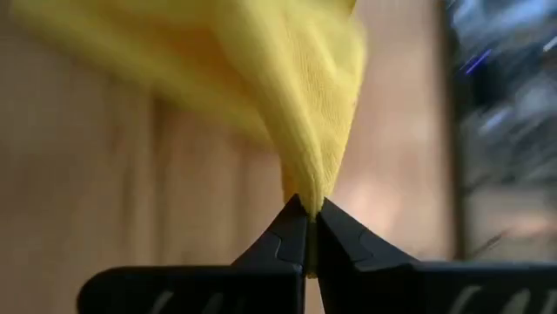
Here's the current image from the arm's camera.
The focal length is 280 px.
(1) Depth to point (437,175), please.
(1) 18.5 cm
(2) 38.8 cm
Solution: 2
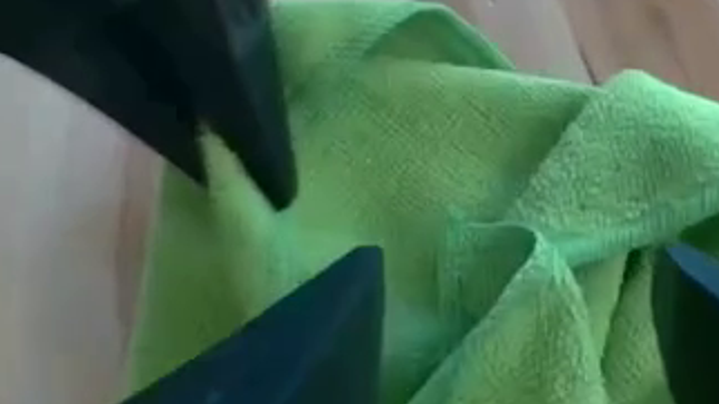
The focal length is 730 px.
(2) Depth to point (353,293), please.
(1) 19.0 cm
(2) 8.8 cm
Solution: 2
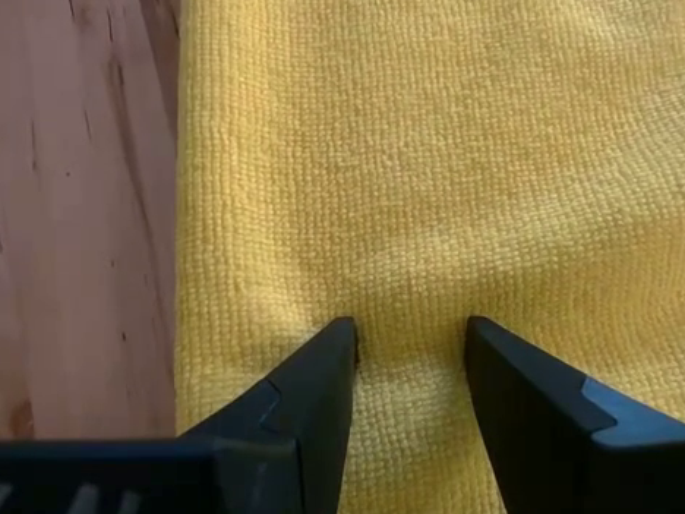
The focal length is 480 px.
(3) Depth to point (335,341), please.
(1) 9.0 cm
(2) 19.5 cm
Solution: 1
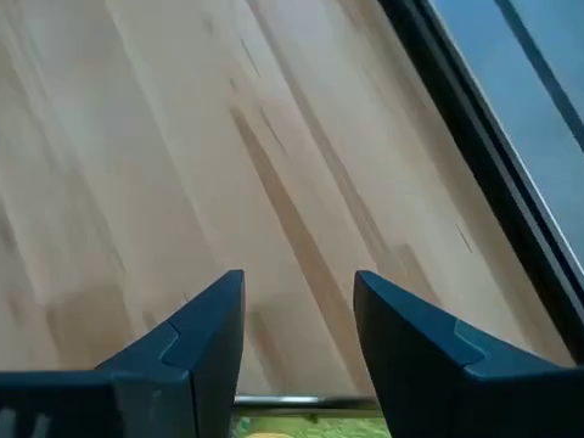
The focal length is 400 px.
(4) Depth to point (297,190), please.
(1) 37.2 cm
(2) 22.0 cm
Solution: 2
